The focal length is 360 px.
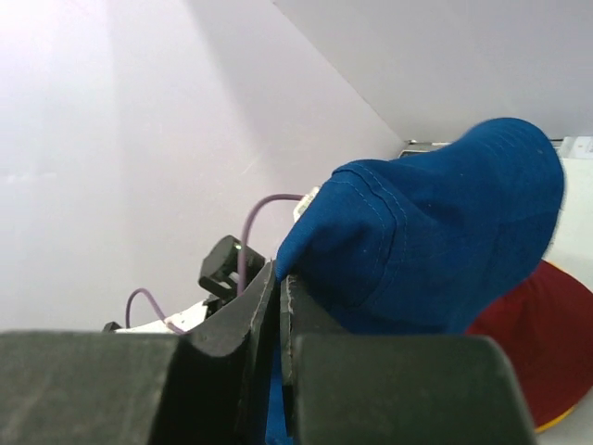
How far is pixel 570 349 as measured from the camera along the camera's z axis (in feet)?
1.221

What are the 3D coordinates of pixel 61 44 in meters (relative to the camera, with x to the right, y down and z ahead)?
(-0.466, -0.363, 0.711)

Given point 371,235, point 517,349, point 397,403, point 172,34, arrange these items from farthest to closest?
1. point 172,34
2. point 517,349
3. point 371,235
4. point 397,403

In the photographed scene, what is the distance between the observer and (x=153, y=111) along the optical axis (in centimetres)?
80.2

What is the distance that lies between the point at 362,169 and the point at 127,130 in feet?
2.541

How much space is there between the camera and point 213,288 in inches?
17.17

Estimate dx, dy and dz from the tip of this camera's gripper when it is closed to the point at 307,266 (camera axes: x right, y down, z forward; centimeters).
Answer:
(1.0, -0.2, -0.9)

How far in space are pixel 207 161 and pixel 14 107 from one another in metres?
0.385

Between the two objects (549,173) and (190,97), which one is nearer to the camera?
(549,173)

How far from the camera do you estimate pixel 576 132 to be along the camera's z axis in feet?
2.169

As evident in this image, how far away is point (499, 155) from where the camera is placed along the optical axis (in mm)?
176

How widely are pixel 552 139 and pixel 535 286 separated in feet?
1.623

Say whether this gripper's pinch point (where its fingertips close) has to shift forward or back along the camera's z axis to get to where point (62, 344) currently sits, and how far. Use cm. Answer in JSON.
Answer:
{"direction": "back", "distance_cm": 11.7}

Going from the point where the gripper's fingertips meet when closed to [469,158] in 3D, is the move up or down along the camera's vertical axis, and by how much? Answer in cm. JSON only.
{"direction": "up", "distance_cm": 4.9}

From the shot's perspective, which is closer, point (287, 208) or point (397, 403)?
point (397, 403)

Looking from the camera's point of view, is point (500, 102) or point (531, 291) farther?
point (500, 102)

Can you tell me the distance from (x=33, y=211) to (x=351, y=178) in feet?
2.702

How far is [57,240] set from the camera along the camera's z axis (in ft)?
2.549

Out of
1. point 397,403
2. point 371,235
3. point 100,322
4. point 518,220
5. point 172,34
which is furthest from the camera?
point 100,322

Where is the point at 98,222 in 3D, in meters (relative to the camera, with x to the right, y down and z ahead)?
(-0.442, -0.011, 0.805)

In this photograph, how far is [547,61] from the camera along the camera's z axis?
0.572 m

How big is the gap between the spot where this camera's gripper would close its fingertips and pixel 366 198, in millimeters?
45

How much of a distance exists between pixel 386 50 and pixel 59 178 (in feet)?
2.448

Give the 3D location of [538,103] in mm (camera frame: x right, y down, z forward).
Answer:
(443, -228, 656)

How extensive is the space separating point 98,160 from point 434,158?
2.597 feet

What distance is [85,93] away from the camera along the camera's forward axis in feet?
2.437

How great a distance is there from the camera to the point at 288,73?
0.903 meters
